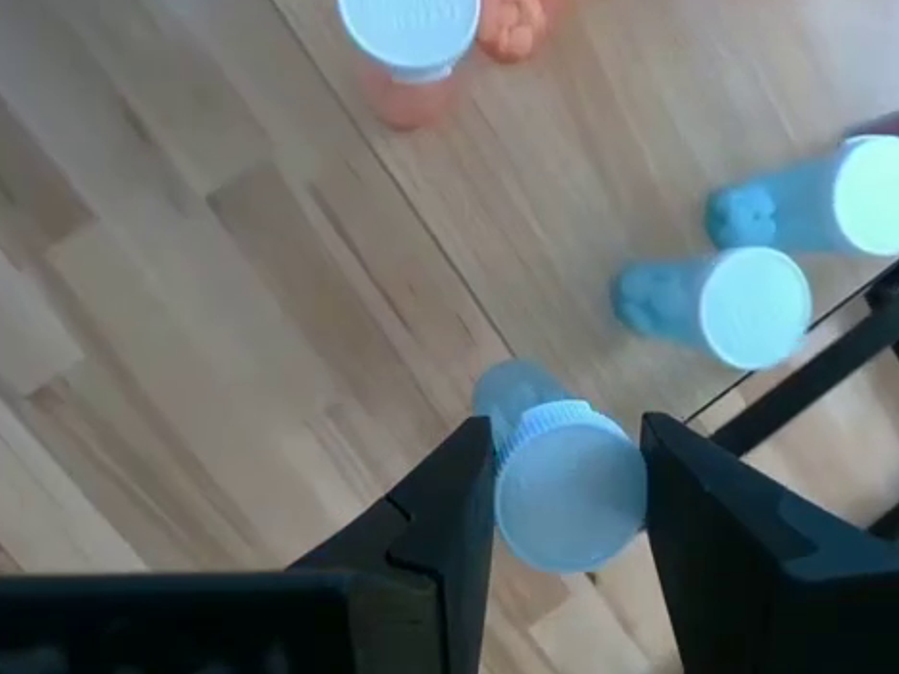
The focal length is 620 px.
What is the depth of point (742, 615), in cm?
6.6
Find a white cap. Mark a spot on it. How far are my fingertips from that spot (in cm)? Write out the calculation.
Where the fingertips would meet: pixel (572, 439), depth ≈ 10.9 cm
White cap: pixel (757, 288), depth ≈ 13.2 cm
Ahead = object depth - fingertip depth = 13.2 - 10.9 = 2.3 cm
Right of the fingertips ≈ 4.2 cm
Down from the fingertips ≈ -2.8 cm
Straight-line distance = √(ahead² + right² + down²) = √(2.3² + 4.2² + (-2.8)²) = 5.5 cm
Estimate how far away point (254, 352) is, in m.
0.312
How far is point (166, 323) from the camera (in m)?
0.303
